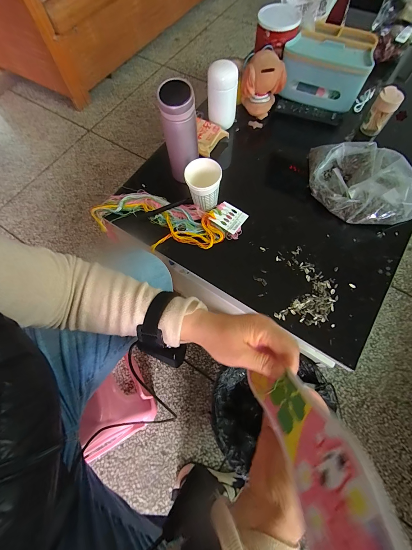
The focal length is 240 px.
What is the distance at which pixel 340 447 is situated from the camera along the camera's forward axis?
0.574 feet

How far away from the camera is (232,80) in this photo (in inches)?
20.42

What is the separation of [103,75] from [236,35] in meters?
0.819

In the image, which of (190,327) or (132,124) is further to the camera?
(132,124)

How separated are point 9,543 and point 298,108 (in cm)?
84.0

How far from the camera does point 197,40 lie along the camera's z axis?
55.92 inches

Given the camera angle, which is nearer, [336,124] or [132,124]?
[336,124]

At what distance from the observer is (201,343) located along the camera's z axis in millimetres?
295

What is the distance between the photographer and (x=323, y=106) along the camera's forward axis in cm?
61.4

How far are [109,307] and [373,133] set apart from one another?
72.6 centimetres

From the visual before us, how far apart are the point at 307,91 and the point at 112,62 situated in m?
1.172

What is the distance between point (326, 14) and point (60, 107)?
50.48 inches

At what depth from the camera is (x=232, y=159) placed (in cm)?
75.2

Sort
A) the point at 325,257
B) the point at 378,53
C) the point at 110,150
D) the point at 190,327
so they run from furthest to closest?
the point at 110,150 → the point at 378,53 → the point at 325,257 → the point at 190,327

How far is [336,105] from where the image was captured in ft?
1.980

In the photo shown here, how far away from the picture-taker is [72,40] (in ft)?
3.507

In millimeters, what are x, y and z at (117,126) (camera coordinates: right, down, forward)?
(-439, -733, 1191)

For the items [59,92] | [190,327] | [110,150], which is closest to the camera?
[190,327]

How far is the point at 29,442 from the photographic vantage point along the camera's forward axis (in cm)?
18.1

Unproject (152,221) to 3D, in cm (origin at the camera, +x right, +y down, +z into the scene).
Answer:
(-11.6, -11.6, 52.7)

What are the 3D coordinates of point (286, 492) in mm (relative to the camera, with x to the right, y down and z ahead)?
(74, 199, 221)

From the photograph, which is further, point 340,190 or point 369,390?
point 369,390

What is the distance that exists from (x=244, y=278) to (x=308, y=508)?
34.1cm
